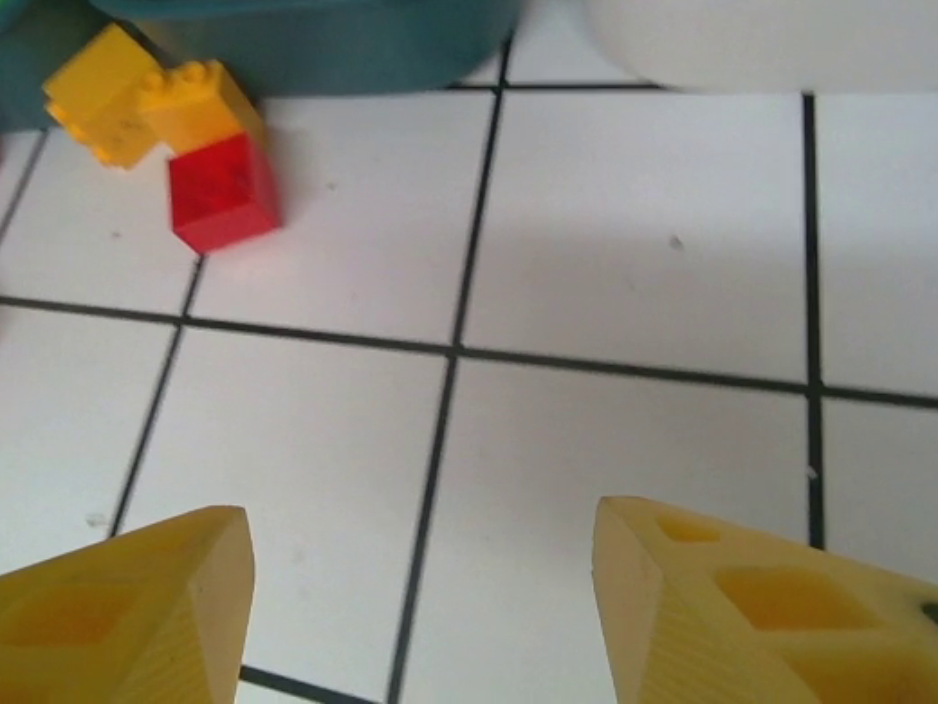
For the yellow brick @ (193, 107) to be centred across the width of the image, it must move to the right.
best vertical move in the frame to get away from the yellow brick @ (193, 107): down
